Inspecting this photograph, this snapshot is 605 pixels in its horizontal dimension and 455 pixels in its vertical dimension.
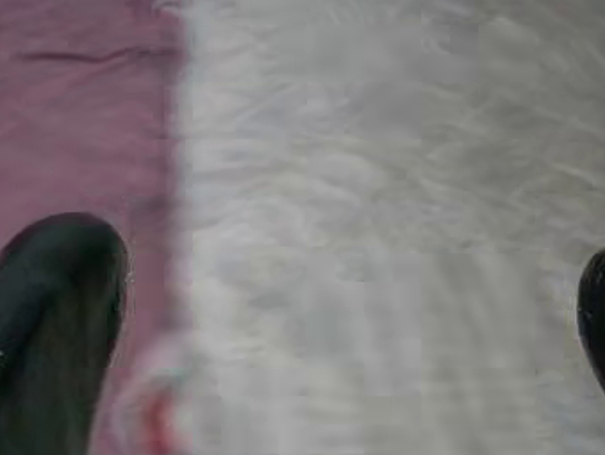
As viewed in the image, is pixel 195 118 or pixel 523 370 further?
pixel 195 118

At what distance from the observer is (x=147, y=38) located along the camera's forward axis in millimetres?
787

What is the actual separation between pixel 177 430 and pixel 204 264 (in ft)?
0.541

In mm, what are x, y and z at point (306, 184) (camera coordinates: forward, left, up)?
(671, -3, 39)

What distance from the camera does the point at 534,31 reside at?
0.975 meters

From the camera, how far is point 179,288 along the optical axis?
1.786 ft

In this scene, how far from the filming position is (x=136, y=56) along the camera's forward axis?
2.485 ft

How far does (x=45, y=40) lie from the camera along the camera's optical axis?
757 millimetres

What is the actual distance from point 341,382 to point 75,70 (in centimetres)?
42.0

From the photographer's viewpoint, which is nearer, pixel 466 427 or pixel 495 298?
pixel 466 427

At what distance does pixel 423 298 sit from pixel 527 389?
10.5cm

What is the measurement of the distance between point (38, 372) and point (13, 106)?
0.649 metres

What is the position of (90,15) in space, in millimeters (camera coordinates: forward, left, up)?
(808, 235, 235)

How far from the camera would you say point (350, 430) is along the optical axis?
1.580ft

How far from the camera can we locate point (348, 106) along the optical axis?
778 millimetres

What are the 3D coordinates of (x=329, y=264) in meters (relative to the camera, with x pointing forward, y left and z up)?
(0.597, -0.022, -0.031)

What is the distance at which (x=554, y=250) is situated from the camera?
639 millimetres

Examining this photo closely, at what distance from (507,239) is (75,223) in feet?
1.930

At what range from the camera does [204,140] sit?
27.78 inches

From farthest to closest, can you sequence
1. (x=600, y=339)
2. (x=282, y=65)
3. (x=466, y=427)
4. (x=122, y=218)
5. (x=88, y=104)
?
1. (x=282, y=65)
2. (x=88, y=104)
3. (x=122, y=218)
4. (x=466, y=427)
5. (x=600, y=339)

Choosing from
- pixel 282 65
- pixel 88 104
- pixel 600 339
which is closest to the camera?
pixel 600 339

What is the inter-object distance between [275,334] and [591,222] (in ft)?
1.088
